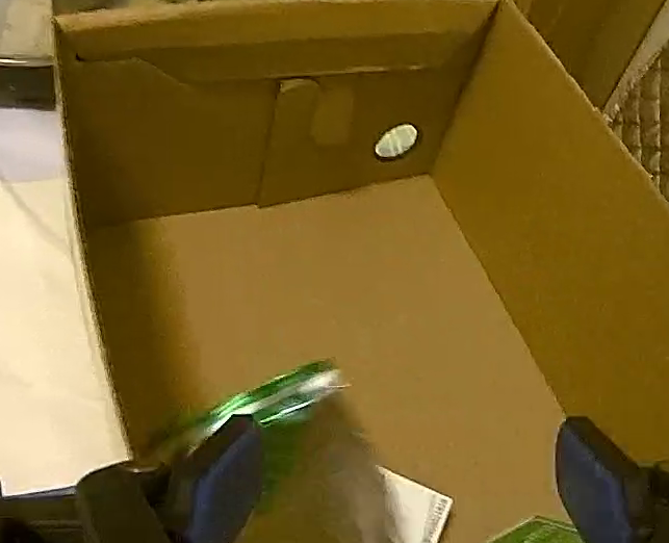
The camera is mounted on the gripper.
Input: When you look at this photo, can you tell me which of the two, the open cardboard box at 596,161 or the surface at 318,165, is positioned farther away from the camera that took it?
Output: The surface at 318,165.
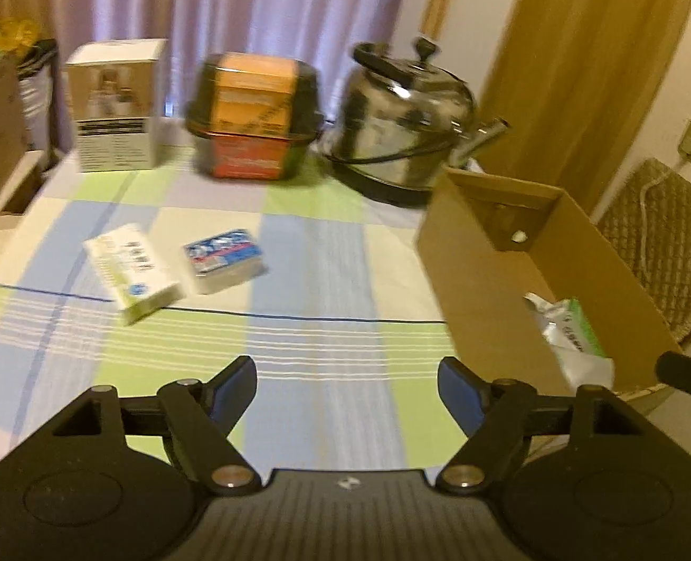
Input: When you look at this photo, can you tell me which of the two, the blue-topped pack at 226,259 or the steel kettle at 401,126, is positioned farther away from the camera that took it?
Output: The steel kettle.
